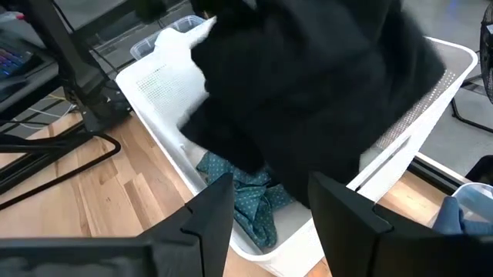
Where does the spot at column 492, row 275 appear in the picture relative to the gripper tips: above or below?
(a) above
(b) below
b
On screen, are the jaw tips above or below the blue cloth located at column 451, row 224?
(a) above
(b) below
a
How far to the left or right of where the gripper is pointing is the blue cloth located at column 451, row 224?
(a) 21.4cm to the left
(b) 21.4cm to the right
b
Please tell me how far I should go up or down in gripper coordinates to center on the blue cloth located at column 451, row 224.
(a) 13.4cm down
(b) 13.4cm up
a
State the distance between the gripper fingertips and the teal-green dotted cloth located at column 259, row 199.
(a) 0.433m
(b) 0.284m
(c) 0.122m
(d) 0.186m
b
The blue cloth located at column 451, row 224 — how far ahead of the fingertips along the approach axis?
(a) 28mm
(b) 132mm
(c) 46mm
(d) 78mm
b
